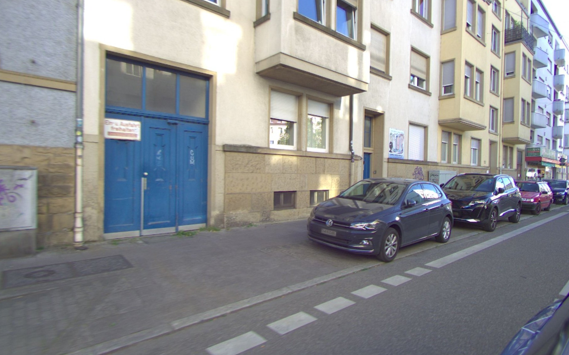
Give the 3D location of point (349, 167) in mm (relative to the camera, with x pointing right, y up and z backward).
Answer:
(2272, 352, -10877)

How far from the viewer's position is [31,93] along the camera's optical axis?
5.26 metres

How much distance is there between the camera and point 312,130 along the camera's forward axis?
34.8 ft

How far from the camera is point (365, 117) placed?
40.9ft

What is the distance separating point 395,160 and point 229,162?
26.0 ft

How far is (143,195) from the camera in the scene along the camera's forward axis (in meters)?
6.68

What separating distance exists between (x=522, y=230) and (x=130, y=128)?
1057 cm

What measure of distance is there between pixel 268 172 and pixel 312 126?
290cm

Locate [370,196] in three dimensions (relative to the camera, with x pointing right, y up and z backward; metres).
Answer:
(1.74, -0.37, -6.33)

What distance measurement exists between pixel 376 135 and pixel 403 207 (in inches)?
283

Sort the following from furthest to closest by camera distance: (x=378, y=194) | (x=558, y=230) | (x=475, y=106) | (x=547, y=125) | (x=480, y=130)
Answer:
1. (x=547, y=125)
2. (x=480, y=130)
3. (x=475, y=106)
4. (x=558, y=230)
5. (x=378, y=194)

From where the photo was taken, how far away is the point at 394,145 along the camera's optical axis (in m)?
12.8

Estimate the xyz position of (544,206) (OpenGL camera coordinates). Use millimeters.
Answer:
(13158, -1426, -15769)

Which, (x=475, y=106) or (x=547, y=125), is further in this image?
(x=547, y=125)

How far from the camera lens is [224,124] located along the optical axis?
25.2 ft

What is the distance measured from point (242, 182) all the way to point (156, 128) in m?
2.43

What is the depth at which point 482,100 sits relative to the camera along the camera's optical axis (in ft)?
53.8

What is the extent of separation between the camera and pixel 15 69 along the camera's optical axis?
16.7ft

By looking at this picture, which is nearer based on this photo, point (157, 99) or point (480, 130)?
point (157, 99)

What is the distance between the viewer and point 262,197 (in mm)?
8441

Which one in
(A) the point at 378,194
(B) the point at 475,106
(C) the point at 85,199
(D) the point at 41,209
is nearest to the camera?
(D) the point at 41,209

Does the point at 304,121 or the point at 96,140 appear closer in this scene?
the point at 96,140

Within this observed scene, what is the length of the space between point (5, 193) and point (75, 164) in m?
1.15
